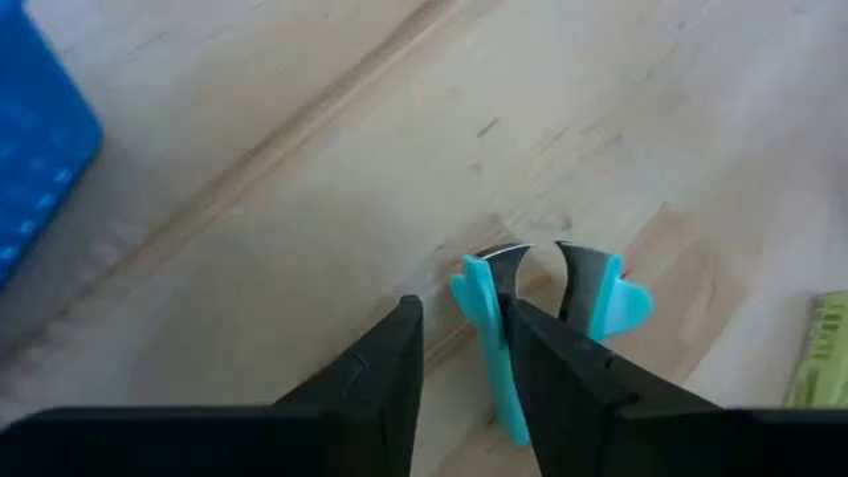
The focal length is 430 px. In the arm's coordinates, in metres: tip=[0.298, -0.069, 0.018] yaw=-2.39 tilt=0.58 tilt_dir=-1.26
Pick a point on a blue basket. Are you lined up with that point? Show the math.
Blue basket: at (48, 123)
Going straight down, the gripper lands at: (467, 317)
Error right in the picture ≈ -0.095 m
Error up in the picture ≈ 0.041 m
Picture right, in the arm's axes = (cos(yaw), sin(yaw)) = (cos(-2.39), sin(-2.39)) = (-0.731, -0.683)
Picture up, in the arm's axes = (-sin(yaw), cos(yaw)) = (0.683, -0.731)
Move = error right × picture right + error up × picture up = -0.095 × (-0.731, -0.683) + 0.041 × (0.683, -0.731) = (0.097, 0.035) m
Goal = tip + move = (0.298, -0.069) + (0.097, 0.035) = (0.395, -0.034) m
Distance to move = √(0.097² + 0.035²) = 0.103 m
Lined up (within 0.02 m)? 0.103 ≥ 0.02, so no
